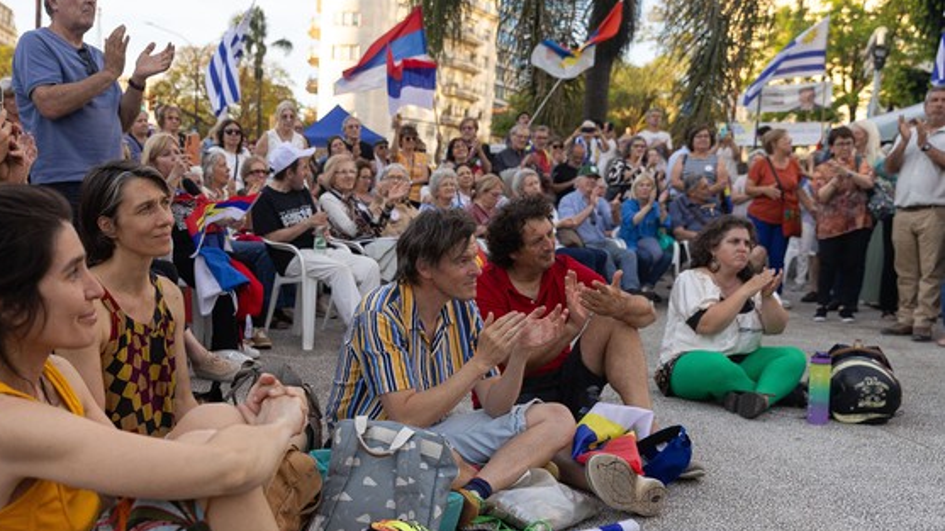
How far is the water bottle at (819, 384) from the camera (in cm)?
505.5
